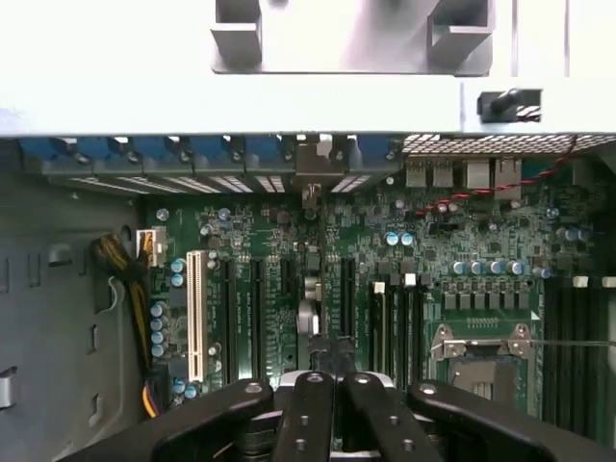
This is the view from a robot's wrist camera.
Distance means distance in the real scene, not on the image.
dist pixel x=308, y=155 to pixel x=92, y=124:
0.076 m
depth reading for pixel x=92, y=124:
0.108 m
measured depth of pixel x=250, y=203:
0.259 m
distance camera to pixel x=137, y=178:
0.168 m
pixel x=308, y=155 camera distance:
0.152 m
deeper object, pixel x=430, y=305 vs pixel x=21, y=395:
pixel x=430, y=305
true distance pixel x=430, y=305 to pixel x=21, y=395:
0.231 m
